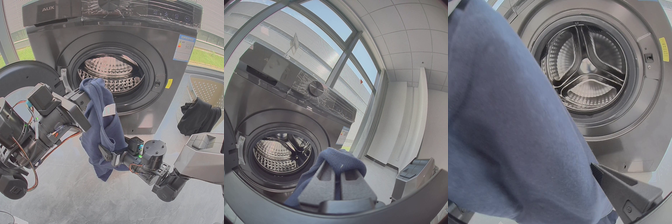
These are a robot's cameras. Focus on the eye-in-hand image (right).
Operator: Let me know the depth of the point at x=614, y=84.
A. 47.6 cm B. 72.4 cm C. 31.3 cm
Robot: A
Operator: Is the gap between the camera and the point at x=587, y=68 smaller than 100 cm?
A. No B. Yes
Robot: B
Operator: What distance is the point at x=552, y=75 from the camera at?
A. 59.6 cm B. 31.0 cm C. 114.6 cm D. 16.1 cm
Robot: A
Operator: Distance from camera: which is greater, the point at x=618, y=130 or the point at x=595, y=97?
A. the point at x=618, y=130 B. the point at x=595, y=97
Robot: B
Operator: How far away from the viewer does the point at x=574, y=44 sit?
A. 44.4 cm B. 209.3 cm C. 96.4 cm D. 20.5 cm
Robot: A
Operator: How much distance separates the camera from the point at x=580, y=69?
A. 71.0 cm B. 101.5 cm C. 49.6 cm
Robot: C
